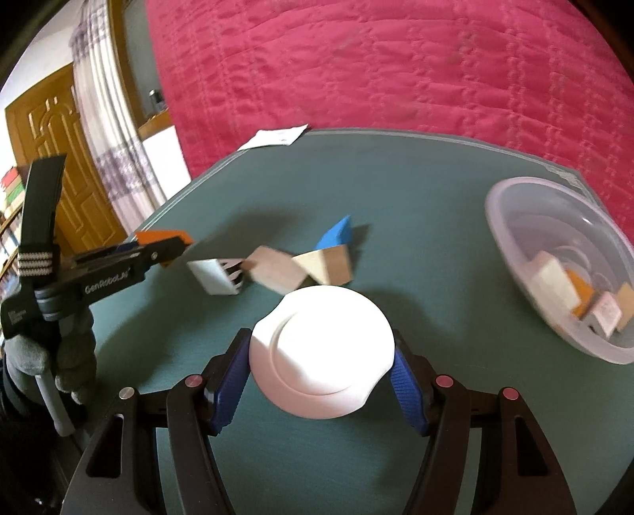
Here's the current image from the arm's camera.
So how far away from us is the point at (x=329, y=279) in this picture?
The depth is 6in.

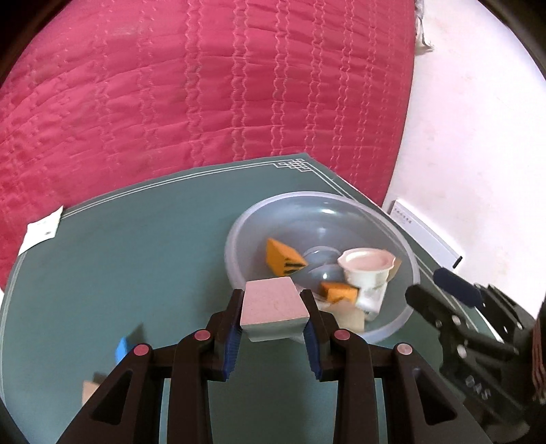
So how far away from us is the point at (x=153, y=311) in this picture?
The depth is 7in.

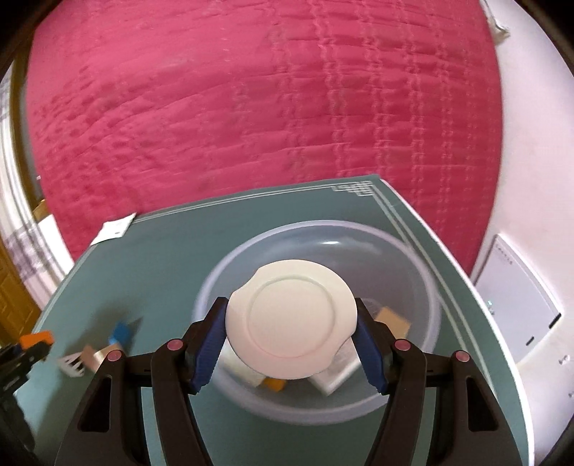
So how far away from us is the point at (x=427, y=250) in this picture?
The depth is 10in.

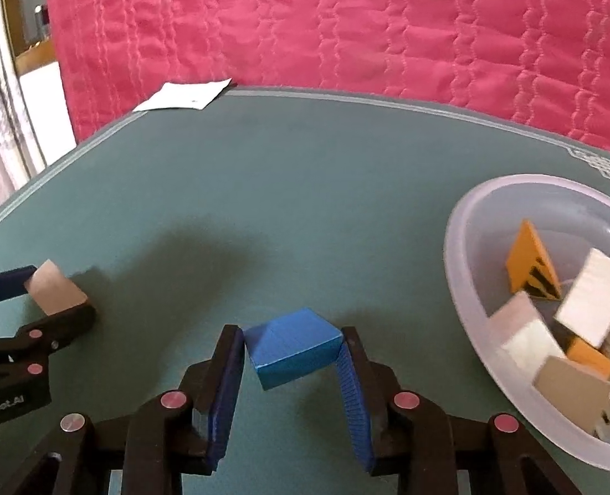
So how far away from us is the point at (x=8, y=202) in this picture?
The depth is 12in.

